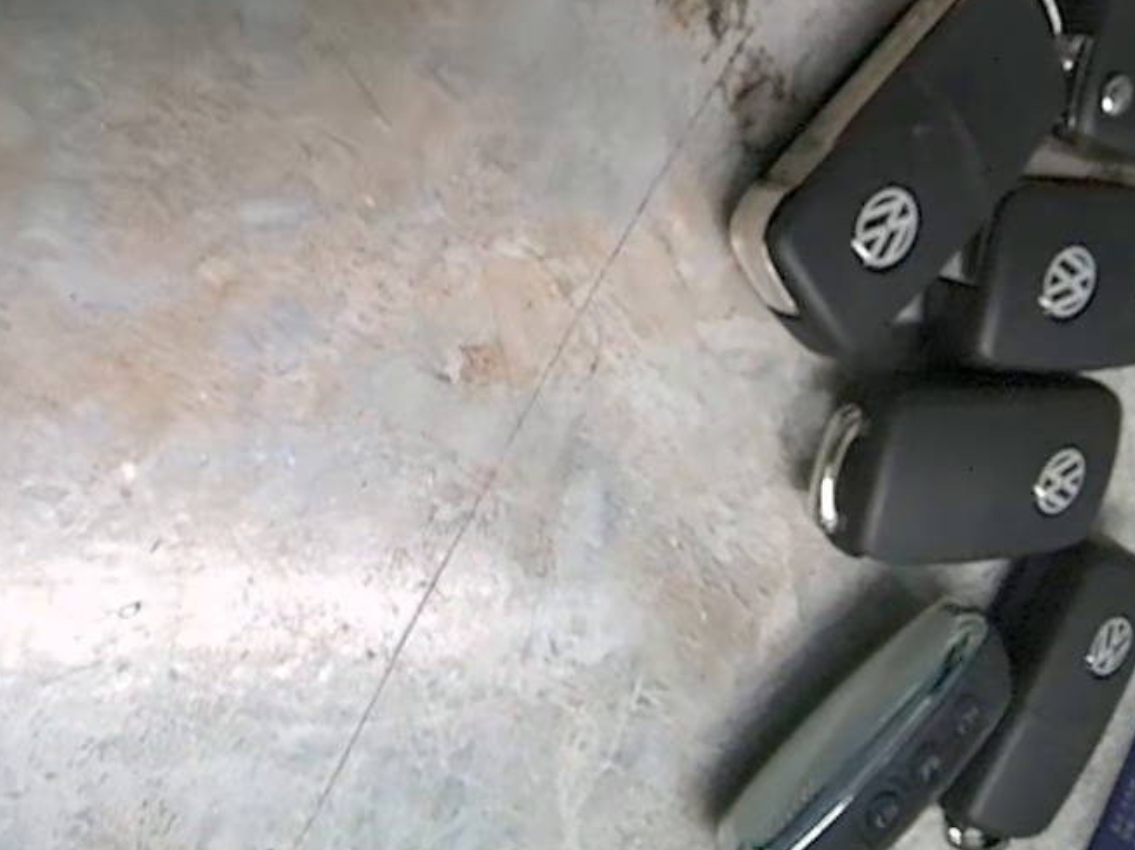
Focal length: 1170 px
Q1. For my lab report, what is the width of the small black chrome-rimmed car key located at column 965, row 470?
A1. 0.034m

